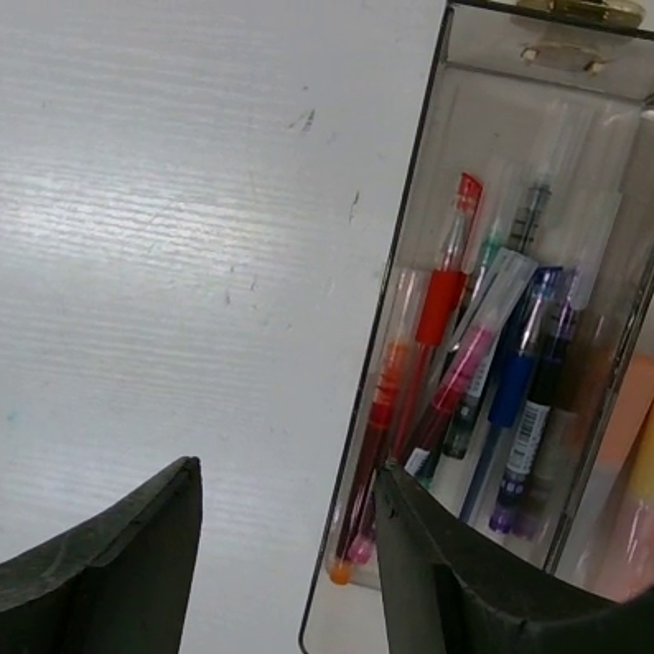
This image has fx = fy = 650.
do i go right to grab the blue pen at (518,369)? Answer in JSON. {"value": true}
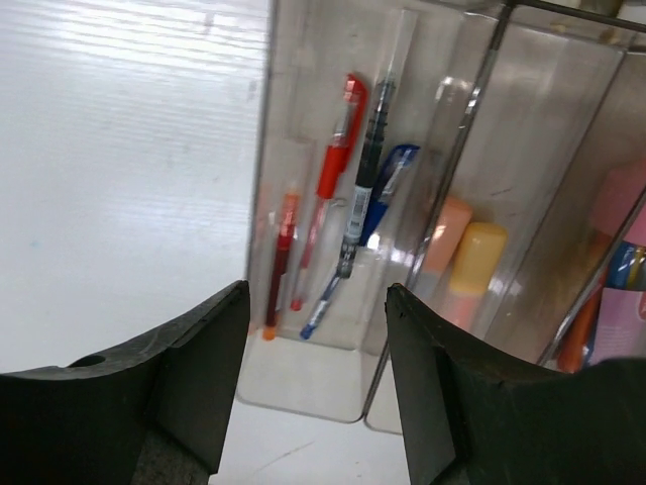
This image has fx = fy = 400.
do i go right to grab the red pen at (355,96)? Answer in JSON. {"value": true}
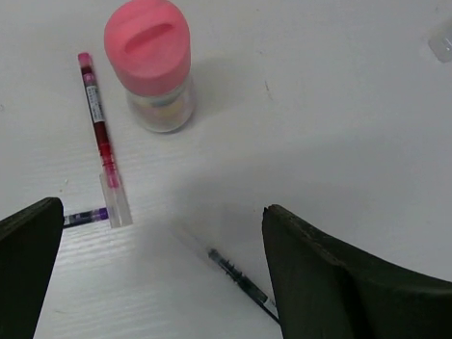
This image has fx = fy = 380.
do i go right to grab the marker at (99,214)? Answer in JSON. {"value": false}
